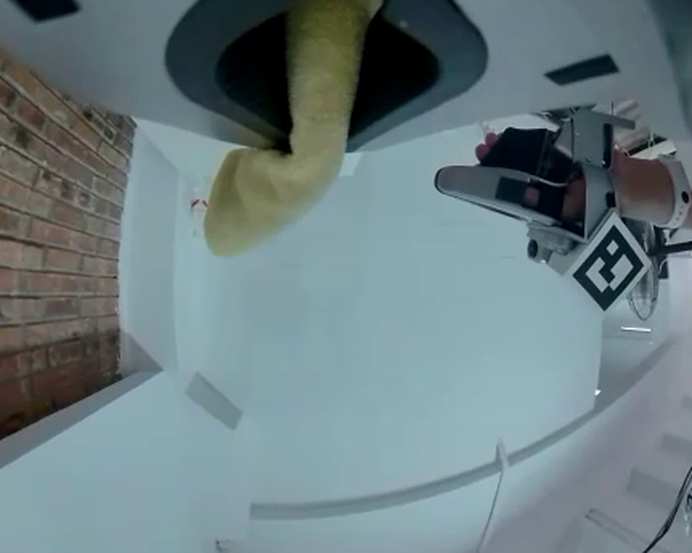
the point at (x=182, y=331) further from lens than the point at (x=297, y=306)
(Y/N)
N
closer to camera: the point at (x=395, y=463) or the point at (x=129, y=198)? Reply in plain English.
Looks like the point at (x=129, y=198).
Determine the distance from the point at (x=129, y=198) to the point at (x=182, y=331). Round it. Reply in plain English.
0.50 m or so.
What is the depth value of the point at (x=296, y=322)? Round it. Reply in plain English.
The point at (x=296, y=322) sits about 0.88 m away.
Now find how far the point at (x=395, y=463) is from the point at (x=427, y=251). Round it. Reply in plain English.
I get 0.94 m.
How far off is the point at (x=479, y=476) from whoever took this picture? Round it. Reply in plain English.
Roughly 0.96 m.
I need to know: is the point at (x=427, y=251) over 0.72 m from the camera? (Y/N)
Y
